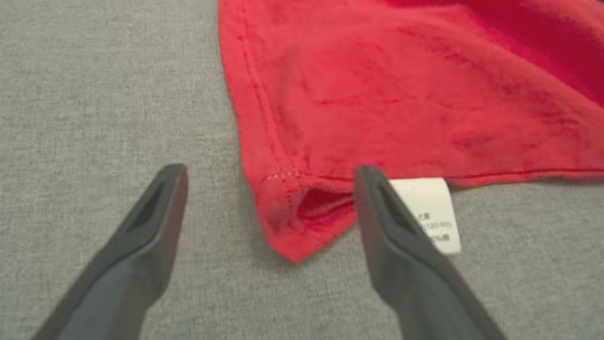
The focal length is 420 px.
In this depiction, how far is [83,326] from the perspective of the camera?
6.3 centimetres

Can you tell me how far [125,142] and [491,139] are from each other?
6.44 inches

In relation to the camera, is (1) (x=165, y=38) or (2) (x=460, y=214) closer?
(2) (x=460, y=214)

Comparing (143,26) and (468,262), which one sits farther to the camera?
(143,26)

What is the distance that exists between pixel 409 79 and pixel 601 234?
10.7cm

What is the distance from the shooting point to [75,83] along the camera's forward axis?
0.636 ft

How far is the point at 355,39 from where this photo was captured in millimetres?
199

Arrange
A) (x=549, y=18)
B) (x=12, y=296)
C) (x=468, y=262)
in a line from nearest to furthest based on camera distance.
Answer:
1. (x=12, y=296)
2. (x=468, y=262)
3. (x=549, y=18)

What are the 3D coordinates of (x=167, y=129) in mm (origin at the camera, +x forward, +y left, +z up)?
(185, 62, 18)

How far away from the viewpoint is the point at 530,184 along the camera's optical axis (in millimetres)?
203

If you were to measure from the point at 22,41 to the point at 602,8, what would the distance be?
0.993 ft

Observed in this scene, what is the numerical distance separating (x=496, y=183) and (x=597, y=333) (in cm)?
6.8

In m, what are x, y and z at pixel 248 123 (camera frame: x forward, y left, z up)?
(0.184, 0.024, 0.021)

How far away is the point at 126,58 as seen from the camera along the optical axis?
212mm

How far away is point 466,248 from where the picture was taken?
177 mm

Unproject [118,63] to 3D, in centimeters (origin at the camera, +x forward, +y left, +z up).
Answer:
(20.8, 9.6, 5.6)

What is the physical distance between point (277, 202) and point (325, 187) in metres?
0.020

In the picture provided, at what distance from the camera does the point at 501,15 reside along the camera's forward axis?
22.1 cm

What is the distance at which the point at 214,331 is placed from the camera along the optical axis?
14.0 cm

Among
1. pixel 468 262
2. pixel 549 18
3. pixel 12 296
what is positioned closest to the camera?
pixel 12 296

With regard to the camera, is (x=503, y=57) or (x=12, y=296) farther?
(x=503, y=57)

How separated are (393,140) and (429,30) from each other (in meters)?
0.065

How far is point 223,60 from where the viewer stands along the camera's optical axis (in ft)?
0.719
